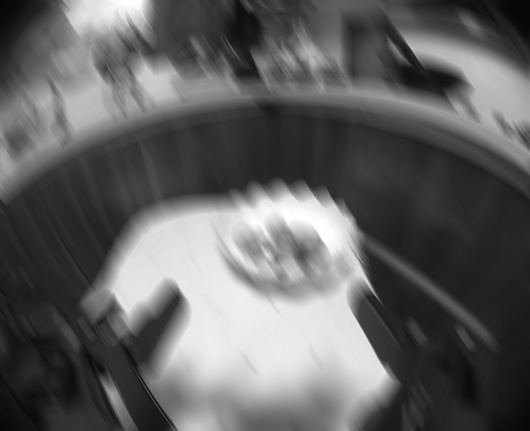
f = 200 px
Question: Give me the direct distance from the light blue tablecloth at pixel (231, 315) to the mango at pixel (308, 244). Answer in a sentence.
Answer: In the real scene, the light blue tablecloth at pixel (231, 315) and the mango at pixel (308, 244) are separated by 19.2 centimetres, point to point.

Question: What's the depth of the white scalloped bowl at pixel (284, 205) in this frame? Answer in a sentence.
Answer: Along the camera's viewing axis, the white scalloped bowl at pixel (284, 205) is 51.2 centimetres out.

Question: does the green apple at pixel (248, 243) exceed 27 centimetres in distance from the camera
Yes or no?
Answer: Yes.

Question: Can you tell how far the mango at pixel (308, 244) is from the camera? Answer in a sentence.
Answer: The mango at pixel (308, 244) has a depth from the camera of 38.7 centimetres.

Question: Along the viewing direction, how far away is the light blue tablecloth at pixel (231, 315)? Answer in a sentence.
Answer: As far as I can tell, the light blue tablecloth at pixel (231, 315) is 31.2 centimetres from the camera.

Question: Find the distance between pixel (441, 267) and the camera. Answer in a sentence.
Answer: Seen from the camera, pixel (441, 267) lies at a depth of 33.9 centimetres.

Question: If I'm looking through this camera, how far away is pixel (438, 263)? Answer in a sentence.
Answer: Pixel (438, 263) has a depth from the camera of 34.7 centimetres.

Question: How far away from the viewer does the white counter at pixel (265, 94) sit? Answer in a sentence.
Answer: The range from the camera to the white counter at pixel (265, 94) is 59.6 centimetres.

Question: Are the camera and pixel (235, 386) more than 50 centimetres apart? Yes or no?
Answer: No.

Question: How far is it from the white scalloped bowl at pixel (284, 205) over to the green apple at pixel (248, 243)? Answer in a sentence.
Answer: Between the white scalloped bowl at pixel (284, 205) and the green apple at pixel (248, 243), the distance is 16.8 centimetres.

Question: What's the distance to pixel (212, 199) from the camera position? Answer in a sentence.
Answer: The z-distance from the camera to pixel (212, 199) is 71.7 centimetres.

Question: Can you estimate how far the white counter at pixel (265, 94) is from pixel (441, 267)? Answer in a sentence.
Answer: distance from pixel (441, 267) to the white counter at pixel (265, 94) is roughly 73.4 centimetres

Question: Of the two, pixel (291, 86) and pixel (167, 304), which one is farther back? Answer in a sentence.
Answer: Depth comparison of pixel (291, 86) and pixel (167, 304): the farther is pixel (291, 86).

